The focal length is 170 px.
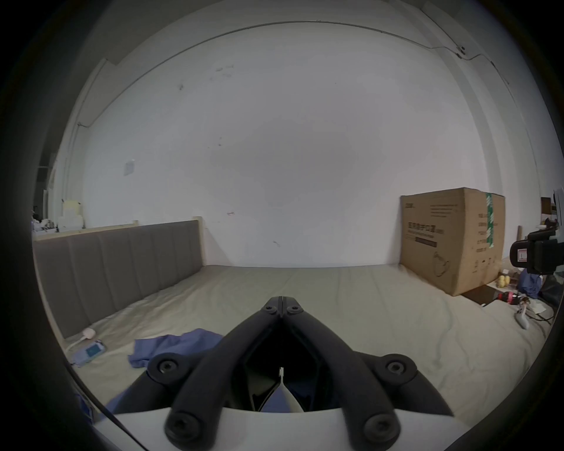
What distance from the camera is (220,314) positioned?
568 millimetres

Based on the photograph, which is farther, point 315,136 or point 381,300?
point 315,136

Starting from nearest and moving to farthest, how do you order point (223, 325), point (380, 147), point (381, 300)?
point (223, 325) → point (381, 300) → point (380, 147)

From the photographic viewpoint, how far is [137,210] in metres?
1.330

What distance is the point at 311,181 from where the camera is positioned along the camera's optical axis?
1.103m

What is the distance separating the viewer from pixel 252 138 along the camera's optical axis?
3.703 feet

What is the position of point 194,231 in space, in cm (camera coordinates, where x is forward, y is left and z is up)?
(112.1, 64.7, -3.8)

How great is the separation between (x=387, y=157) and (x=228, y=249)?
1.382 metres

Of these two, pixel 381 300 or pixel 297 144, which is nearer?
pixel 381 300

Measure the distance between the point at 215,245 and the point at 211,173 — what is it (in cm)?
57.1

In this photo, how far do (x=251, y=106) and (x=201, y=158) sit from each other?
58.8 cm

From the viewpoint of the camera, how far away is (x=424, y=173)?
960mm

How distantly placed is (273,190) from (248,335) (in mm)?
1120

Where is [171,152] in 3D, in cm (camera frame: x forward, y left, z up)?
(121.9, 102.0, 68.1)

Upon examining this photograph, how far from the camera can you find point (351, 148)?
1040 mm

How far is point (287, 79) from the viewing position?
1041 millimetres

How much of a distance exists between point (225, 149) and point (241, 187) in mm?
347

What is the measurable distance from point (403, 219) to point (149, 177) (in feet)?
7.415

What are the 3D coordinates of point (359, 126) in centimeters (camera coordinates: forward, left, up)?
(101.0, -56.9, 74.1)

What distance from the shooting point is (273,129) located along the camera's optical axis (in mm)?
1102

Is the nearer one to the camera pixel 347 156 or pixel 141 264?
pixel 141 264

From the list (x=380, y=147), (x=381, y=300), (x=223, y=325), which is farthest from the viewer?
(x=380, y=147)

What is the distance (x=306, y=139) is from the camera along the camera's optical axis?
3.537ft
